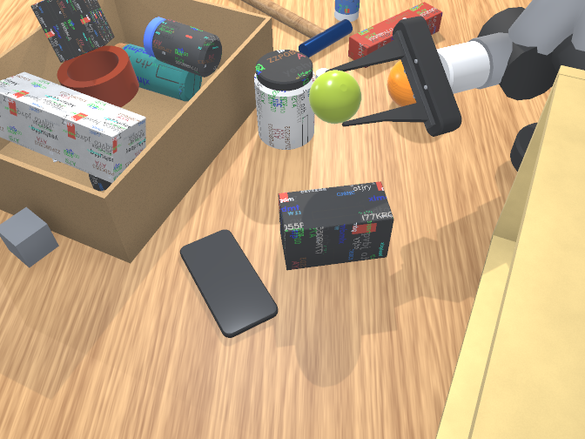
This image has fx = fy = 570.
larger camera distance the spot at column 244, row 163 or the hammer located at column 305, row 27	The hammer located at column 305, row 27.
the spot at column 555, row 147 camera distance	46 centimeters.
the spot at column 573, row 97/the spot at column 233, row 257 farther from lens	The spot at column 233, row 257.
which nearer the block located at column 27, row 237 or the spot at column 533, row 373	The spot at column 533, row 373.
depth of the box located at column 65, row 124	71 centimeters.
3D dist the box located at column 65, row 124 to the block located at column 27, row 237	15 centimeters.
the spot at column 323, row 252 camera range	68 centimeters.
the spot at column 96, row 129 depth (from camera)	70 centimeters.
